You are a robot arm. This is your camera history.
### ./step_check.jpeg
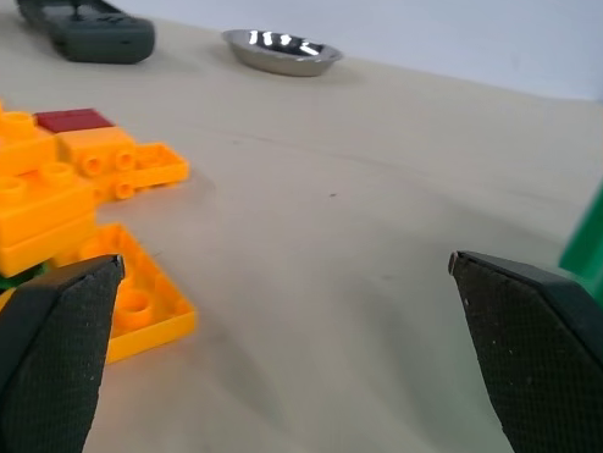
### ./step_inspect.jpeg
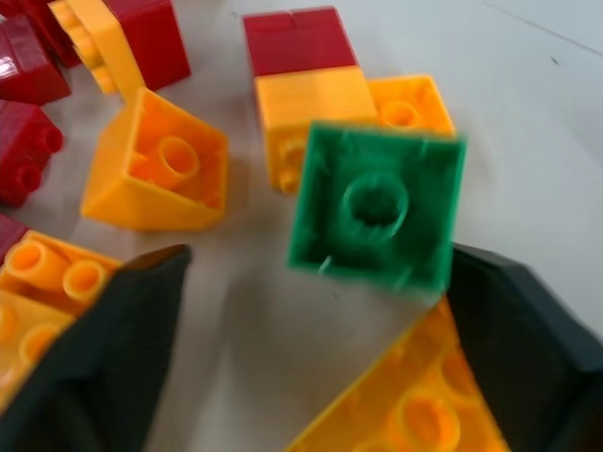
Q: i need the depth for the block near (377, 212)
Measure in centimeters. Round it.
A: 9 cm
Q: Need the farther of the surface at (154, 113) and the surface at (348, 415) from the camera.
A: The surface at (154, 113)
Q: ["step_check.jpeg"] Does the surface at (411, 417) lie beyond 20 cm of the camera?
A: No
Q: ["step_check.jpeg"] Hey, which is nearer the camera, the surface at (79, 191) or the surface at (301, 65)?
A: The surface at (79, 191)
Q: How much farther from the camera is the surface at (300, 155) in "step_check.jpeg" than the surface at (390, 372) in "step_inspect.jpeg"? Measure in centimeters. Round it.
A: 26 cm
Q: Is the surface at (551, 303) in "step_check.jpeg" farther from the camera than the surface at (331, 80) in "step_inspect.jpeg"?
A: No
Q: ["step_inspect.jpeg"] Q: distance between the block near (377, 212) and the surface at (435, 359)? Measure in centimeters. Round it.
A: 4 cm
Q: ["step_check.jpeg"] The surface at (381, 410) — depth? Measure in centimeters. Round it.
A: 16 cm
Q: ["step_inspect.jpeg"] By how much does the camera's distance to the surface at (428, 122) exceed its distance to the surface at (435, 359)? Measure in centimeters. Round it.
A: 3 cm
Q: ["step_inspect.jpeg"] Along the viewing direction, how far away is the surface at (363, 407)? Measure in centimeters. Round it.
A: 8 cm
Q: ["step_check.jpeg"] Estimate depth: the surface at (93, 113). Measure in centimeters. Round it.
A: 25 cm
